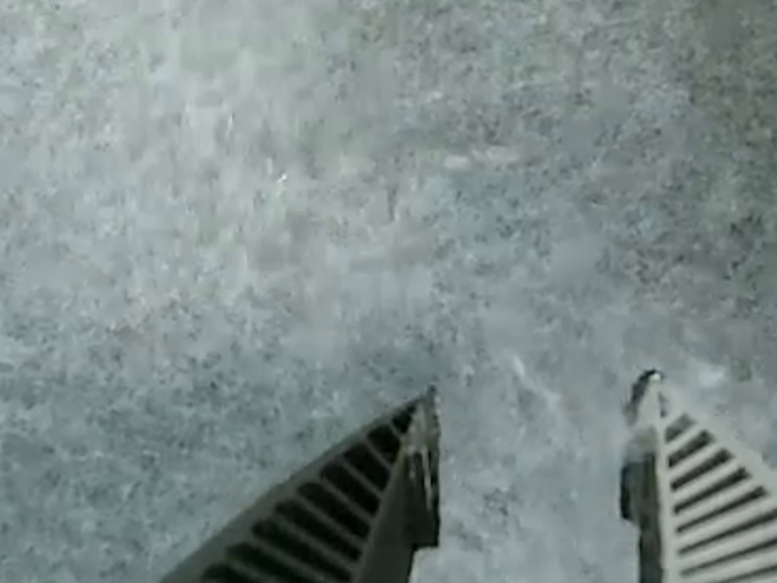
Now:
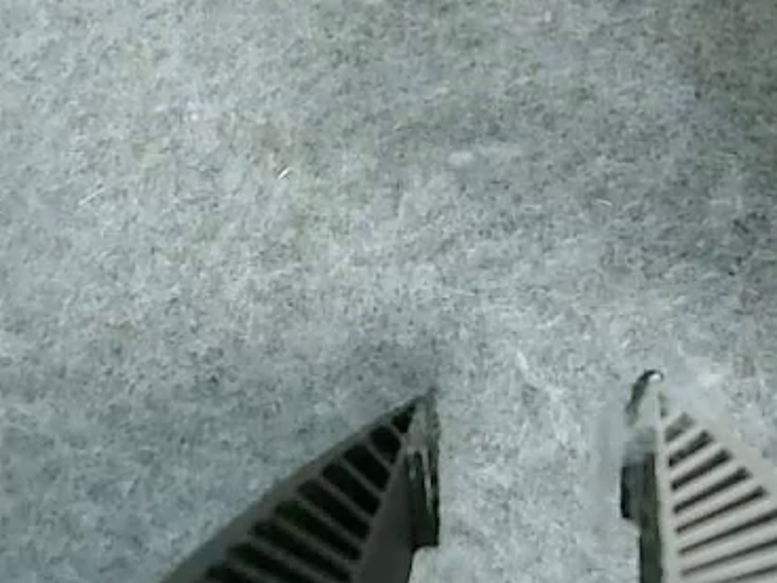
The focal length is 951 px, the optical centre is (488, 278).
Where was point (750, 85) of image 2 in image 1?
[744, 89]
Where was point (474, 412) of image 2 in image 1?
[471, 417]
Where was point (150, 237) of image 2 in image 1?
[148, 241]
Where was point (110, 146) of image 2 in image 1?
[107, 151]
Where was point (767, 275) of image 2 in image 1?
[763, 279]
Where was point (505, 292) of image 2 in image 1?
[502, 297]
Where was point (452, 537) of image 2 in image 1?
[451, 539]
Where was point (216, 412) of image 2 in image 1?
[215, 417]
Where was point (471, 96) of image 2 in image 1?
[468, 100]
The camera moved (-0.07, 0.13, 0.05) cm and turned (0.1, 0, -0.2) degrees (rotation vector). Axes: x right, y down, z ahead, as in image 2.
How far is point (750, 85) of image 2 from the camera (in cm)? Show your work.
Match in image 1: (744, 89)
Lens distortion: small
Corrected for the turn = (744, 89) rotated by (-0.1, 0, 0.2) degrees = (745, 92)
Shift in y = 92 - 85 = 7 px, too small to triangulate
Depth ~ 19.2 cm
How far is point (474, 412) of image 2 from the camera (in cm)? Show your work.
Match in image 1: (471, 417)
Lens distortion: small
Corrected for the turn = (471, 417) rotated by (-0.1, 0, 0.2) degrees = (471, 419)
Shift in y = 419 - 412 = 7 px, too small to triangulate
Depth ~ 17.8 cm
